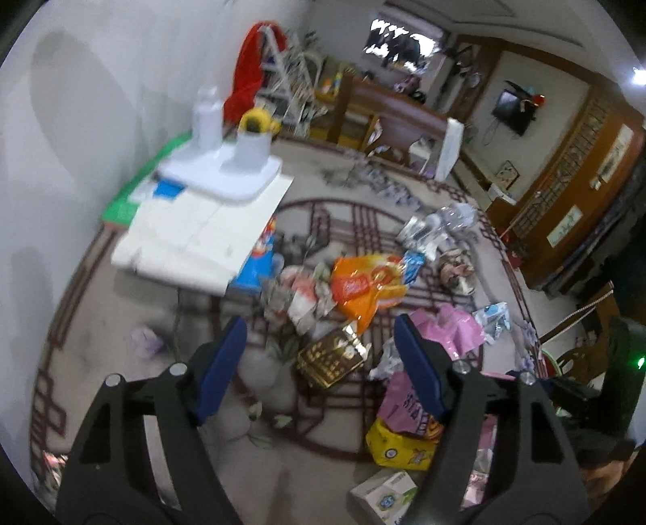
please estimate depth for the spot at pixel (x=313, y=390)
about 24.3 cm
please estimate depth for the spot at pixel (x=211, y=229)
about 30.5 cm
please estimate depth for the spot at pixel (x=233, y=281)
about 27.7 cm
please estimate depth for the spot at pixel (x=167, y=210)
about 30.7 cm
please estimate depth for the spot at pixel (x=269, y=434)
about 19.9 cm
